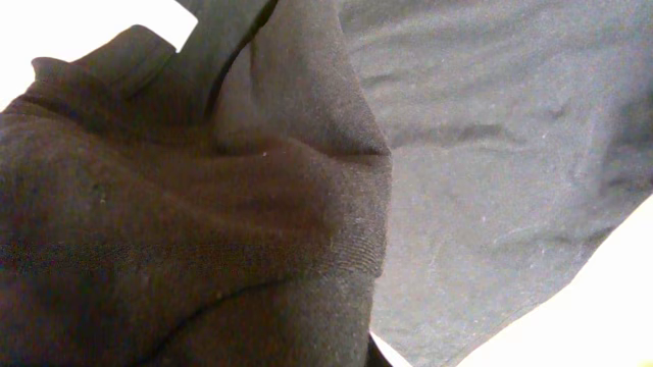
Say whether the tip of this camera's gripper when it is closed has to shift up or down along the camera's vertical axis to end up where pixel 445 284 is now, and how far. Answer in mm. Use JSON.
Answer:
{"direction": "down", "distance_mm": 70}

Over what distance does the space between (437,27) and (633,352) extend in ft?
1.63

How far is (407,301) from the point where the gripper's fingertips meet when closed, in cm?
27.5

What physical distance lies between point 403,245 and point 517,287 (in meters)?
0.15

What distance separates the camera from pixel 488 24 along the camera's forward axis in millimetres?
245

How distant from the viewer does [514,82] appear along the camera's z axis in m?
0.27

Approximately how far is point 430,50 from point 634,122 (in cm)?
20.8

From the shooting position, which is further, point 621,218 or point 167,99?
point 621,218

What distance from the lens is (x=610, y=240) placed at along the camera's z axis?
0.35 meters

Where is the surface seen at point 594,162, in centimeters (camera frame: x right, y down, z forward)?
(24.7, -2.1, 30.5)

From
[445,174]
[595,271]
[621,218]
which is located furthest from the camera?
[595,271]

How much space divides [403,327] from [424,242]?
109 millimetres

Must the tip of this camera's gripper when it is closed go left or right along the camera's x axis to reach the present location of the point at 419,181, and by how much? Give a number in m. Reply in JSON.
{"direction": "right", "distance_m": 0.080}

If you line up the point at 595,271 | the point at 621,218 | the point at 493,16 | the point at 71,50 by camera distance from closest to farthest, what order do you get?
the point at 71,50 → the point at 493,16 → the point at 621,218 → the point at 595,271

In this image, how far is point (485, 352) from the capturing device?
15.38 inches

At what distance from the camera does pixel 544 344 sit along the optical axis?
1.311ft

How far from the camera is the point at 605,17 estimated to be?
0.25 metres

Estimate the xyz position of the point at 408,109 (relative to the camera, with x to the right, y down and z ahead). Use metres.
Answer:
(0.063, -0.060, 0.263)

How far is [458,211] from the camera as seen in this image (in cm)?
30.7

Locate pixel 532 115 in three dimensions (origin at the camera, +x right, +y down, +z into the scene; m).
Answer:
(0.172, -0.059, 0.278)

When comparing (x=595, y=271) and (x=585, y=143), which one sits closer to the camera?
(x=585, y=143)

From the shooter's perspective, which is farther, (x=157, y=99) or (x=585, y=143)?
(x=585, y=143)

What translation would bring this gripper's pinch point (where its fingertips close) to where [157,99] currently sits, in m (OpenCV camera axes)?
(-0.124, -0.096, 0.146)

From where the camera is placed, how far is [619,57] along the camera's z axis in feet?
0.88

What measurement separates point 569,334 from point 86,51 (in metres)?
0.56

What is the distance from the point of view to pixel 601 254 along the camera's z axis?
352mm

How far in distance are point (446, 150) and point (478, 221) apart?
0.276 feet
